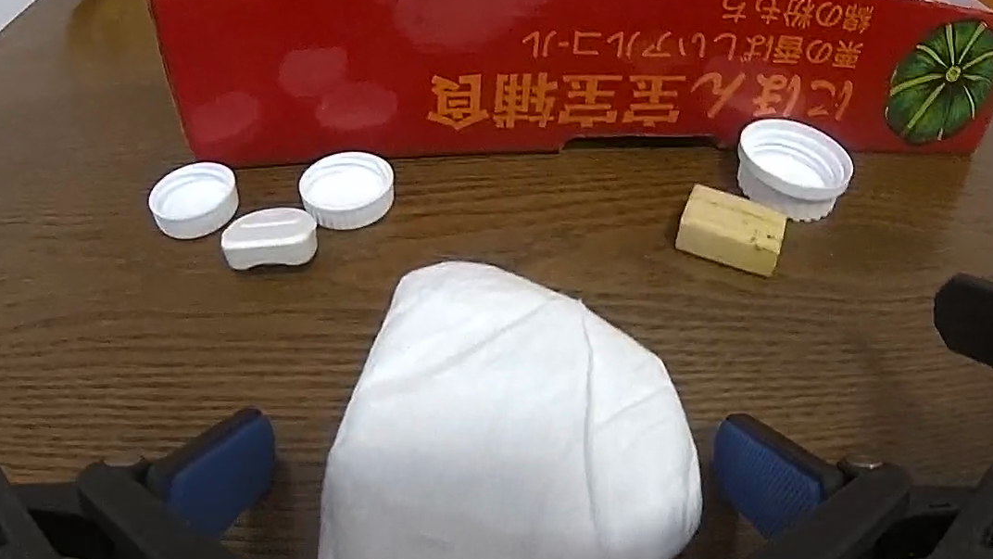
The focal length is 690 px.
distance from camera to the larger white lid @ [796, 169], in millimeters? Around 209 millimetres.
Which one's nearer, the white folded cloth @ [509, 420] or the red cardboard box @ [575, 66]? The white folded cloth.
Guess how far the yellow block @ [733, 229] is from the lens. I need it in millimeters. Around 192 millimetres.
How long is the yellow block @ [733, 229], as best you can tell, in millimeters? Around 31 millimetres.
